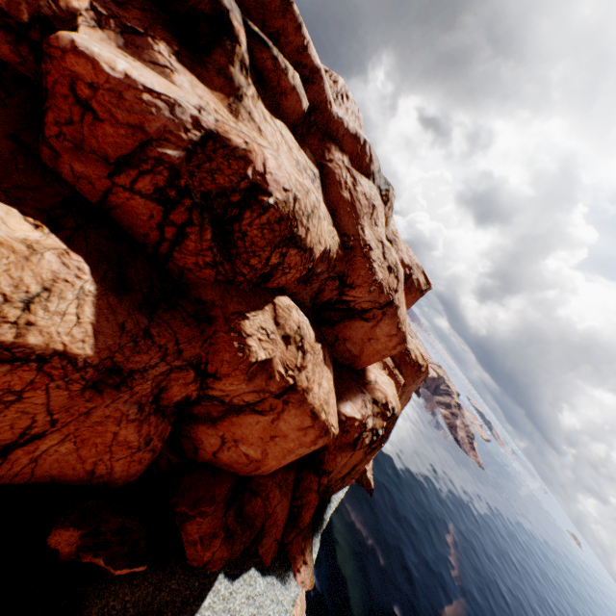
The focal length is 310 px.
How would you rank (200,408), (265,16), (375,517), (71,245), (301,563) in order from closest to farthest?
(71,245) < (200,408) < (265,16) < (301,563) < (375,517)

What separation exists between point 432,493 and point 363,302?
66.5m

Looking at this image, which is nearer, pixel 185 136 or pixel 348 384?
pixel 185 136

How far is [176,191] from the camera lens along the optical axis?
16.5m

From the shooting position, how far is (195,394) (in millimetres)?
20531

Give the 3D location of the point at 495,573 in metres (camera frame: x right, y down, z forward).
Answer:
(45.17, 63.98, 74.31)

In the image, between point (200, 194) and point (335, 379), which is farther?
point (335, 379)

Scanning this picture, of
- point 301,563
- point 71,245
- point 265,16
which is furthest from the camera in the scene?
point 301,563

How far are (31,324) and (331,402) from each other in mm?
21800

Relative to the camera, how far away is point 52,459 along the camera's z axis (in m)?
17.2

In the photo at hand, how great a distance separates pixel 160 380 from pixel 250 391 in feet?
19.4

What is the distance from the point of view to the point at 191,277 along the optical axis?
19.5 metres

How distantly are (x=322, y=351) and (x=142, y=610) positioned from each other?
2072 centimetres

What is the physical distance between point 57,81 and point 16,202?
6.20 meters

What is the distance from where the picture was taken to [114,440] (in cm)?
1806

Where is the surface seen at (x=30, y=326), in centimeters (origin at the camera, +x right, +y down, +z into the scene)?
(-1039, 70, 1152)

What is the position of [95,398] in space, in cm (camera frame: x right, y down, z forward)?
(-1110, 476, 1611)

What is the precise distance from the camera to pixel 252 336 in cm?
2062

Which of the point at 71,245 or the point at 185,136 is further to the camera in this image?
the point at 185,136

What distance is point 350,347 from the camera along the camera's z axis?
35969 mm

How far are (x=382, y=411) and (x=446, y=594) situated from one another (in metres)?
41.1

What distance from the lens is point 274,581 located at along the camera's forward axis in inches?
1095

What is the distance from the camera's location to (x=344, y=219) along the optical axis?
29688 mm
